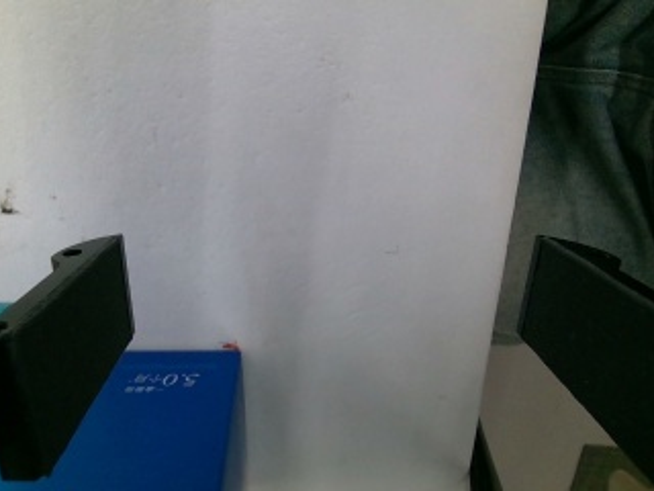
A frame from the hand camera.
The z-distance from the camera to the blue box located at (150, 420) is 18.6 centimeters.
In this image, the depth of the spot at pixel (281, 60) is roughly 20.4 centimeters.
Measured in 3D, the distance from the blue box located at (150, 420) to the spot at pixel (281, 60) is 17.2 centimeters.
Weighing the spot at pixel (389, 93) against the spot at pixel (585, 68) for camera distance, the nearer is the spot at pixel (389, 93).
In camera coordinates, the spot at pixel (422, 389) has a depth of 26.7 centimeters.
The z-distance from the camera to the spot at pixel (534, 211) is 36.5 centimeters.
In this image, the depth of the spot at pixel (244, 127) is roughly 21.1 centimeters.
